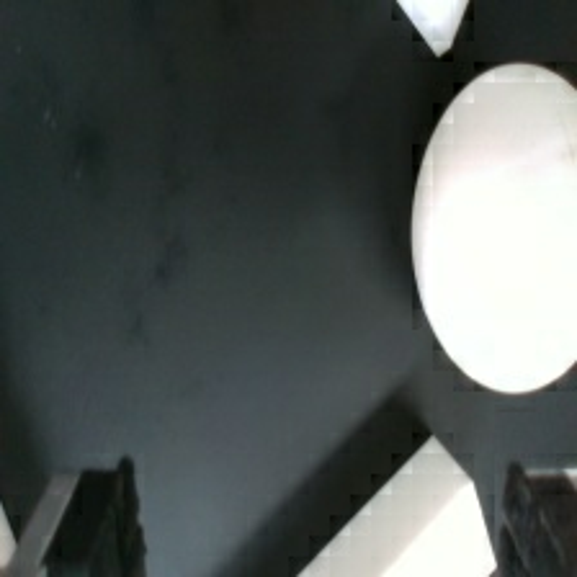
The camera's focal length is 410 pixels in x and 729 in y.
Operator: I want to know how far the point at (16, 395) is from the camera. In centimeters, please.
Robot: 14.8
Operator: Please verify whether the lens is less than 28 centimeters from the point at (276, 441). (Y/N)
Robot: Y
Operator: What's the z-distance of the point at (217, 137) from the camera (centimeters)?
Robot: 15.2
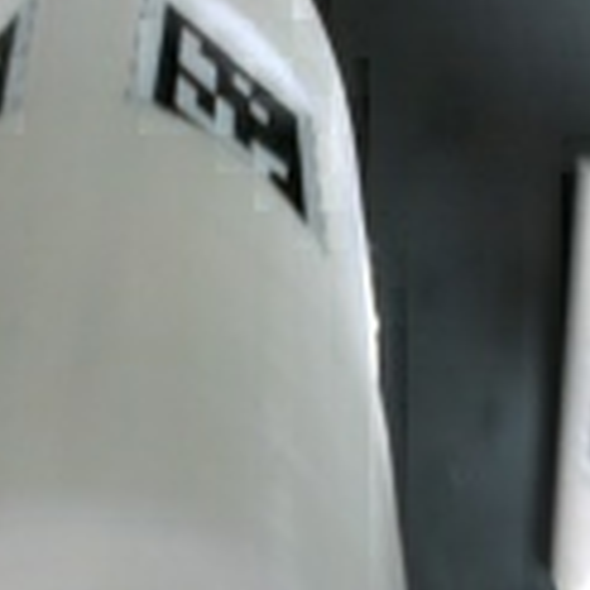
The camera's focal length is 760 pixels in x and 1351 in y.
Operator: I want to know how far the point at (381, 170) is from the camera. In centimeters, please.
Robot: 21.9
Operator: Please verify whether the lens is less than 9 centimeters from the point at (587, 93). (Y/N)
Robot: N
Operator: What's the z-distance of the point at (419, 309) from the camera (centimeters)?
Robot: 22.9
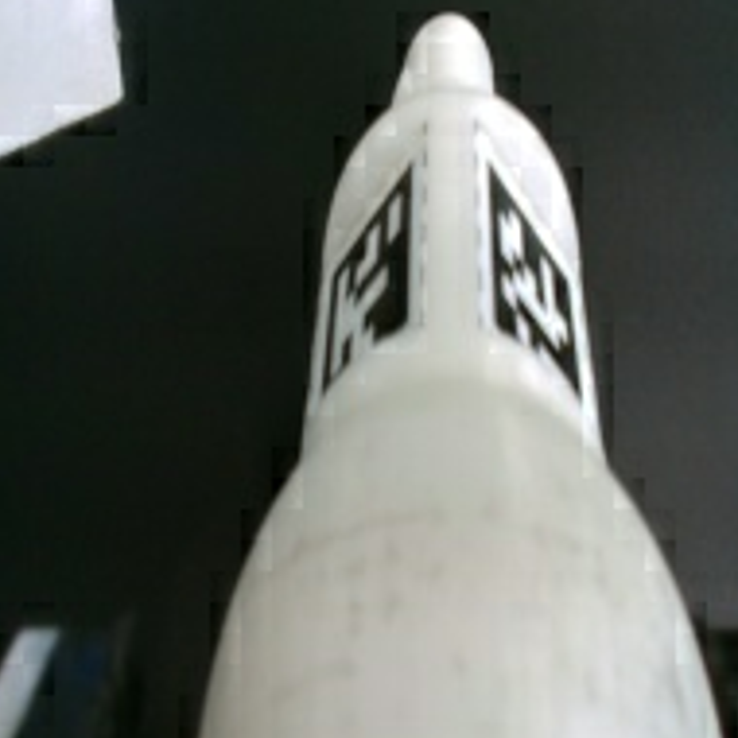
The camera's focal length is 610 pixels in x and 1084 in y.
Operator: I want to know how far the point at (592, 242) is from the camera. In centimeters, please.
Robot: 14.1
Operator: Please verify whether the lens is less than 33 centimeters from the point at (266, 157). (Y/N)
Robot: Y
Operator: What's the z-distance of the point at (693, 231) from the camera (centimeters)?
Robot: 14.1
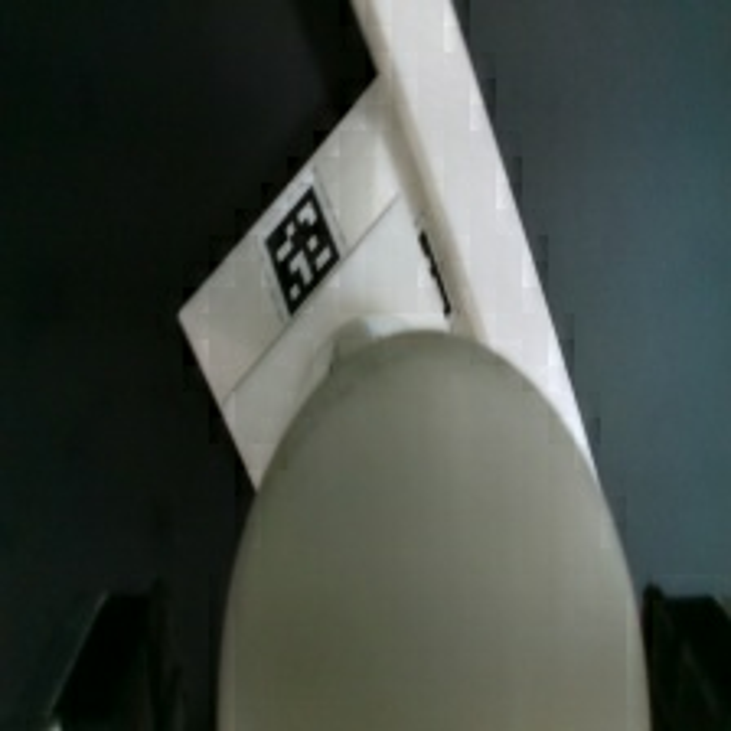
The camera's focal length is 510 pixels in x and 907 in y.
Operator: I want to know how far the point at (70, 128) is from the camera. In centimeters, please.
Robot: 17.6
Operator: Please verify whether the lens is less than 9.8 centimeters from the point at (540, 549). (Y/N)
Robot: Y
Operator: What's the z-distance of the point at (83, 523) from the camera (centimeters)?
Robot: 19.3
